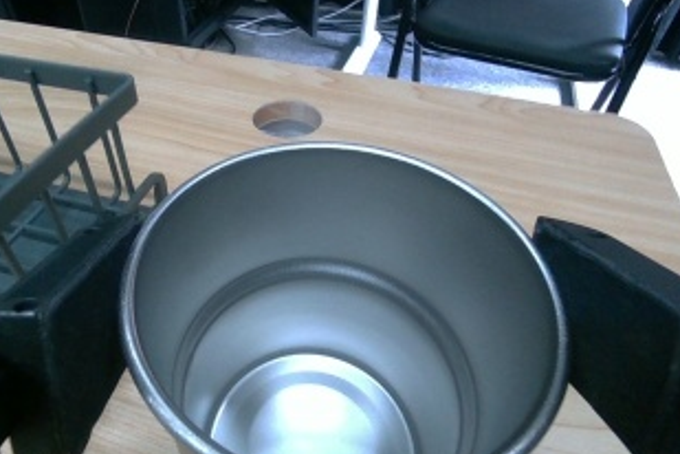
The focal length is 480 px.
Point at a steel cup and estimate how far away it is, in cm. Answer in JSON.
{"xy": [344, 320], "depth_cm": 12.9}
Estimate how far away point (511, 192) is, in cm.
28.6
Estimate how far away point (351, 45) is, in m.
1.84
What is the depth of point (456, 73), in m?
1.68
